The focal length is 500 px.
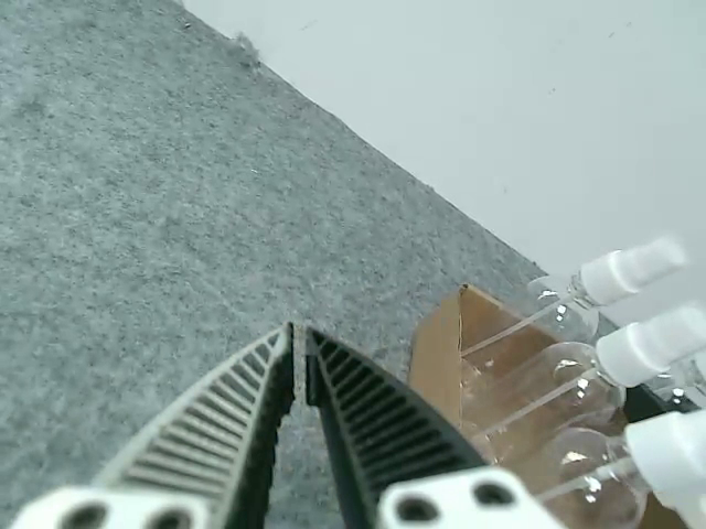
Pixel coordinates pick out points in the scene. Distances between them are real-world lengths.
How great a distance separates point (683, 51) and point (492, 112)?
157 millimetres

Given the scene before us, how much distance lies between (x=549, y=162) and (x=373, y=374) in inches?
17.38

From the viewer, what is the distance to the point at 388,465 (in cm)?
8.4

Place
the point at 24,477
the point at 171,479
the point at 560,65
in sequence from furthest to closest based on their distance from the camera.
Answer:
the point at 560,65, the point at 24,477, the point at 171,479

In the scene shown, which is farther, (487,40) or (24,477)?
(487,40)

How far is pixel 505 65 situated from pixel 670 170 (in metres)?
0.175

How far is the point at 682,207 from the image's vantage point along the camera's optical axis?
46.1 centimetres

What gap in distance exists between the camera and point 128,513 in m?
0.067

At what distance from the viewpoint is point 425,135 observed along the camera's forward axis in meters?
0.517

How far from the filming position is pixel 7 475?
16.3cm

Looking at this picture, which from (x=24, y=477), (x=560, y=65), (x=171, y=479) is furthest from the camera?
(x=560, y=65)

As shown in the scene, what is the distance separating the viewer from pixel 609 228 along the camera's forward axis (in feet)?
1.642

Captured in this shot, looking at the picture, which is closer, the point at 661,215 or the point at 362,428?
the point at 362,428

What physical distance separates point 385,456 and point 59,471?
0.144 m

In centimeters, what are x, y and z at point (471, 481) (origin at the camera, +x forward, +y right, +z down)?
(7.5, 1.8, 3.2)

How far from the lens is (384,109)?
0.516 meters

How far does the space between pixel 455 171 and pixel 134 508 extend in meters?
0.501

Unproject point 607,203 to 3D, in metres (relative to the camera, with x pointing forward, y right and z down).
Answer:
(0.488, 0.250, -0.064)

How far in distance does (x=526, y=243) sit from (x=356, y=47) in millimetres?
270

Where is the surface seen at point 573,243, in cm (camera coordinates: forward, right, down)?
(52.3, 23.3, -2.7)

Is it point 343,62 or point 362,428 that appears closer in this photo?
point 362,428

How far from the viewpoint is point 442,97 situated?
0.491 m

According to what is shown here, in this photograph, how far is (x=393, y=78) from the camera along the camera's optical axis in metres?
0.495
